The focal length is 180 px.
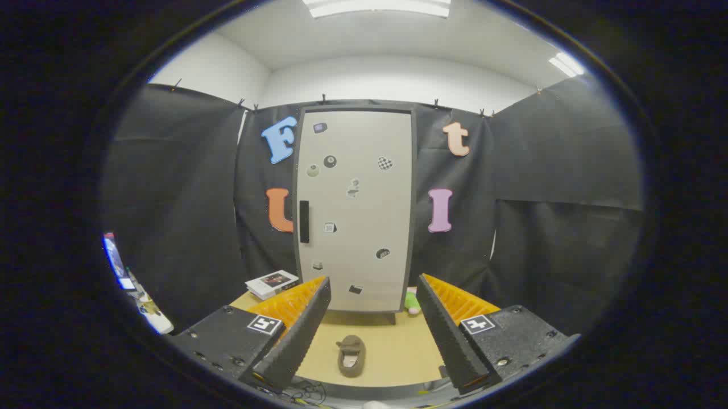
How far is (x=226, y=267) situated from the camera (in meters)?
0.891

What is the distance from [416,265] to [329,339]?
31.02 inches

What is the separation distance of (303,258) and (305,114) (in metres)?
0.545

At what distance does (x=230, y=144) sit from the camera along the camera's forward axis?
916 millimetres

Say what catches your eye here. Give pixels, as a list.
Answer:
- table (398, 351)

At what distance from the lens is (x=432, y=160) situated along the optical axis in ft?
3.461

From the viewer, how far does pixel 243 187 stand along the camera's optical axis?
3.318ft

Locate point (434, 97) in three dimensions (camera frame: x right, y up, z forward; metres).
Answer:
(0.473, 0.914, 1.039)

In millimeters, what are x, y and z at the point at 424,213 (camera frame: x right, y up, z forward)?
(339, -52, 1090)

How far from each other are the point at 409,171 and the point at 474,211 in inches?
30.53

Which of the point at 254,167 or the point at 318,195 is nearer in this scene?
the point at 318,195

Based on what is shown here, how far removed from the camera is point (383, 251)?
0.540 metres

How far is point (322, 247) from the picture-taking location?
1.756 feet

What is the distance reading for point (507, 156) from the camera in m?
0.822

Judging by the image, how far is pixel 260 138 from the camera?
41.46 inches

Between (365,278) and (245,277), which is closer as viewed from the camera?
(365,278)

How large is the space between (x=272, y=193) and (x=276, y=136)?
0.451 metres
